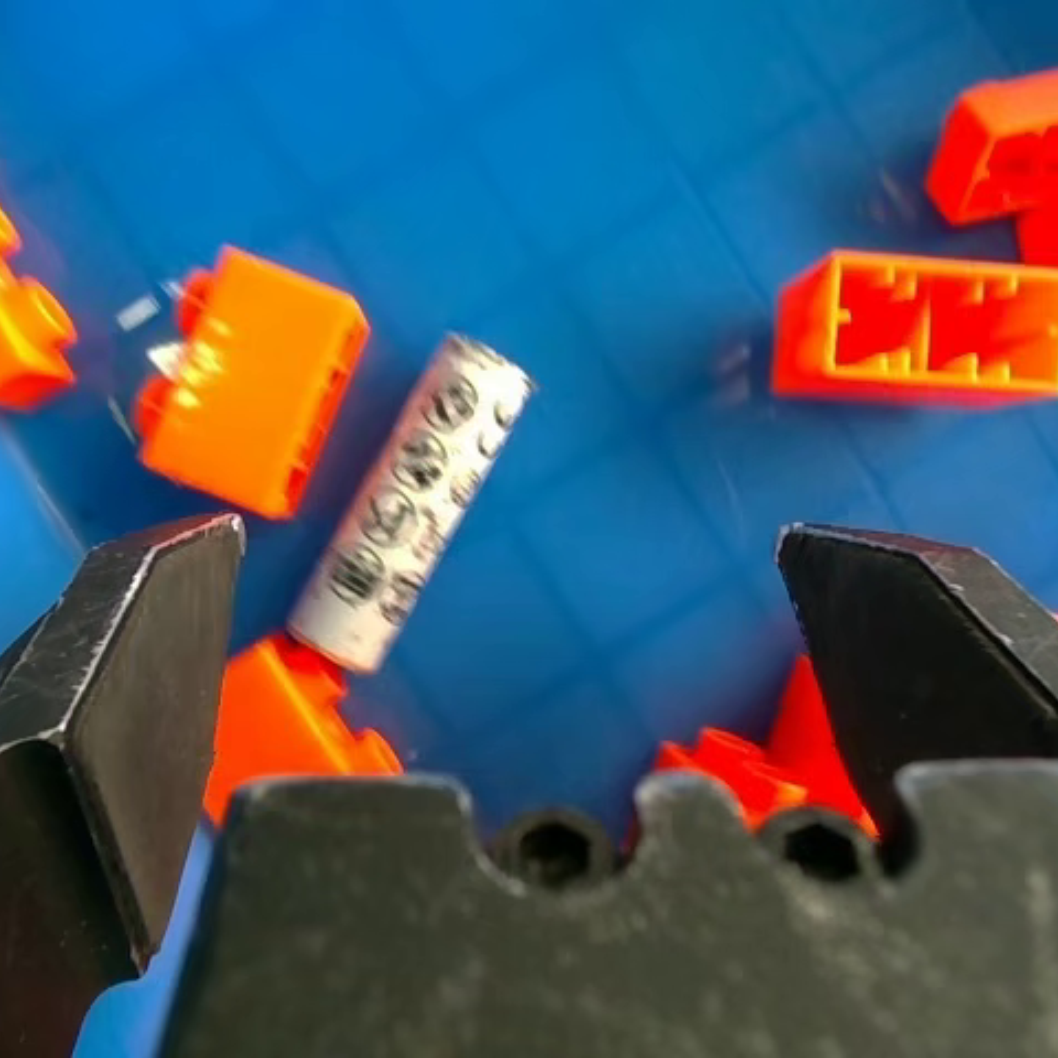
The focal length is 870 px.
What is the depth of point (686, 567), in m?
0.145
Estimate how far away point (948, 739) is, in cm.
7.4
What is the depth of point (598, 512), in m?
0.144
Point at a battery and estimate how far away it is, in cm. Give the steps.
Location: (415, 501)
Edge pixels: (326, 655), (495, 353)
Apparent size = √((495 − 326)² + (655 − 353)²) = 346 px
Real size ≈ 5.2 cm
Distance = focal length × real size / apparent size = 870 × 5.2 / 346 = 13.1 cm
